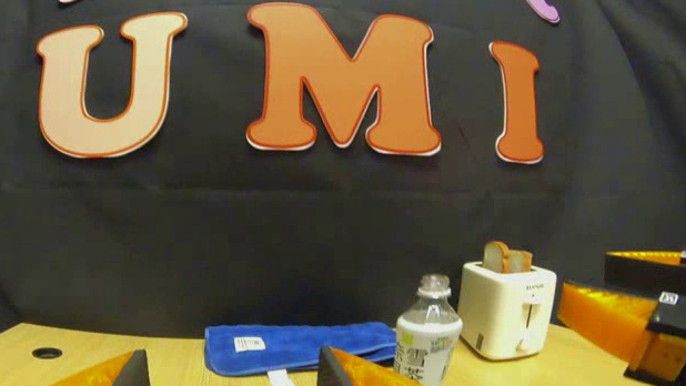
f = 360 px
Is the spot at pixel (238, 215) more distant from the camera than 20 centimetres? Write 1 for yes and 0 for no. 1
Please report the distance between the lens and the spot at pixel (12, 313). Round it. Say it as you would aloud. forty-five centimetres
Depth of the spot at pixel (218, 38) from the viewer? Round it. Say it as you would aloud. fifty-six centimetres
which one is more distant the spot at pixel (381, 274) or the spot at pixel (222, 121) the spot at pixel (381, 274)
